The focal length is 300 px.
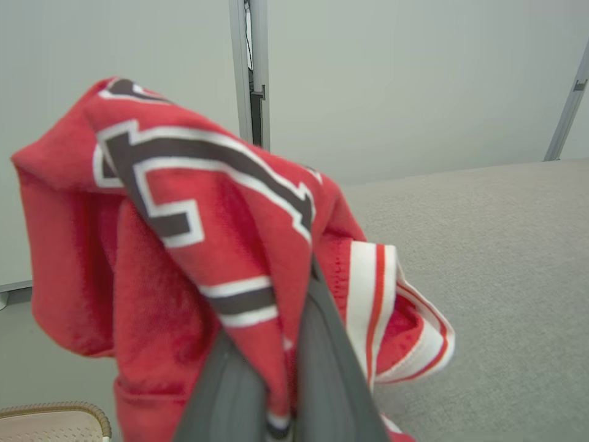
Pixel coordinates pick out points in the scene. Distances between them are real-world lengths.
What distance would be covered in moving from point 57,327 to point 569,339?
0.35 metres

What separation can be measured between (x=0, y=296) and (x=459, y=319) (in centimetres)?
104.0

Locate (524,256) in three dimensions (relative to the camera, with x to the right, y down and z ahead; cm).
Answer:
(25.9, 4.0, 33.8)

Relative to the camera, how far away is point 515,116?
0.95 m

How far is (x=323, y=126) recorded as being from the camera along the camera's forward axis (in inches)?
30.79

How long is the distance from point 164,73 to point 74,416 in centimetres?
62.4

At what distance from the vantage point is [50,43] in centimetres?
52.4

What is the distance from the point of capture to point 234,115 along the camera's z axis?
702 millimetres

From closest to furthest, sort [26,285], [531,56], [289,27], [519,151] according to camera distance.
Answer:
[289,27]
[26,285]
[531,56]
[519,151]

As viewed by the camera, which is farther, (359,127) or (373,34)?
(359,127)

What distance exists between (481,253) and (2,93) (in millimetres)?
849

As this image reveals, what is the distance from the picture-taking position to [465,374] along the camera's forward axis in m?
0.23

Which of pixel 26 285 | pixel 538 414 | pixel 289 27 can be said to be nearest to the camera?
pixel 538 414

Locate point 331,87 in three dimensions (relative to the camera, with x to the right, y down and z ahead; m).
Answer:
(0.089, -0.329, 0.735)

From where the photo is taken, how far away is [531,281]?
304 mm

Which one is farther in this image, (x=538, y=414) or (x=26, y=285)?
(x=26, y=285)

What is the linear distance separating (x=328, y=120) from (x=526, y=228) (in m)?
0.52

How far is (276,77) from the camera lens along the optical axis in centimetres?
68.7

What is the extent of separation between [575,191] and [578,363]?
37.6 centimetres

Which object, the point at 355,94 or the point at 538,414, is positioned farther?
the point at 355,94

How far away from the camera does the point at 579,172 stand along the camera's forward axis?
554 mm

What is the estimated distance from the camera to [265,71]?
675mm

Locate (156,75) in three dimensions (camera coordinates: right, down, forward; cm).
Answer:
(-29.0, -30.5, 60.9)
